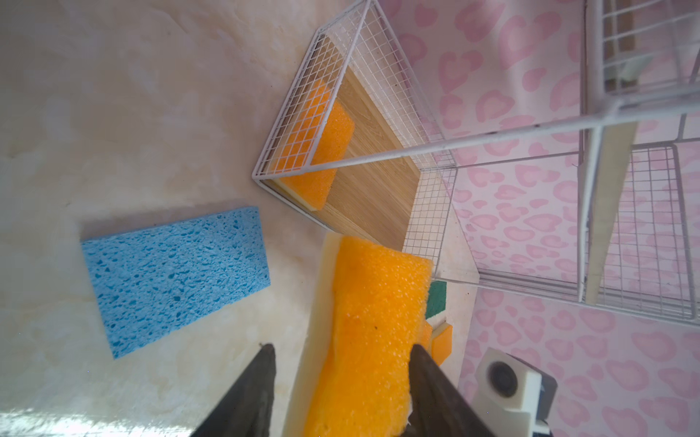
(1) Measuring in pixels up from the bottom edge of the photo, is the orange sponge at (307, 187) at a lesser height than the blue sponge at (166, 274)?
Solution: no
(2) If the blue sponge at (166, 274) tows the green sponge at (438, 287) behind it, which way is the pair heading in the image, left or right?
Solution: left
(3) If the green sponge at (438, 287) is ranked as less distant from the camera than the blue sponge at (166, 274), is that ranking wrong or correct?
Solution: wrong
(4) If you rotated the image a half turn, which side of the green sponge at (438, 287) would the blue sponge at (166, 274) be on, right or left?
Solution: right
